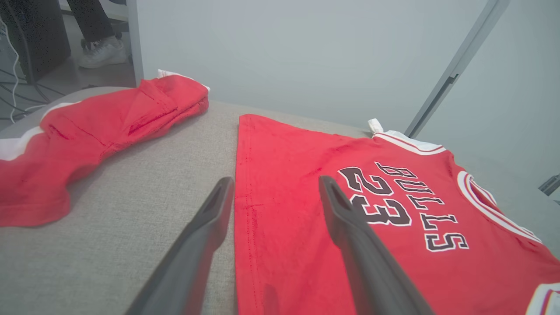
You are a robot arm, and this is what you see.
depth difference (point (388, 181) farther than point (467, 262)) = 3.1 inches
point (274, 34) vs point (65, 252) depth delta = 16.5 inches
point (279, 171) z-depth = 11.2 inches
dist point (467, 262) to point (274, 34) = 23.7 inches
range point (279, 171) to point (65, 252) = 8.4 inches
